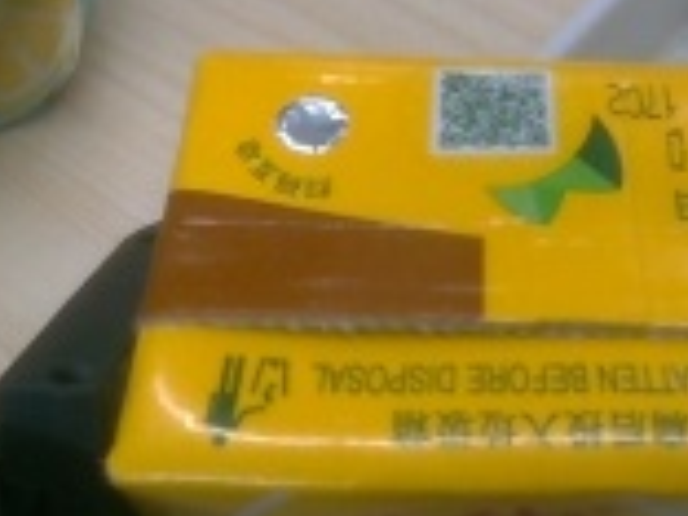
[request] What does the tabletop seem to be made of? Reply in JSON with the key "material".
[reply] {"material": "wood or wood-look laminate"}
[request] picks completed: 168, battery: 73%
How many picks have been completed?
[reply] 168 picks have been completed.
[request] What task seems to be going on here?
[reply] It may be picking up or handling the yellow carton, but a single picture doesn't make the task certain.
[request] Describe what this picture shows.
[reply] A blurry close-up shows the top of a yellow carton with a foil-covered straw hole and upside-down printing, with a dark object beside it on a pale wood-grain surface.
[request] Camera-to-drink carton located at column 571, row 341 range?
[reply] About 2.6 in from the camera.
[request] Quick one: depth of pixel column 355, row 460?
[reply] About 2.5 in.
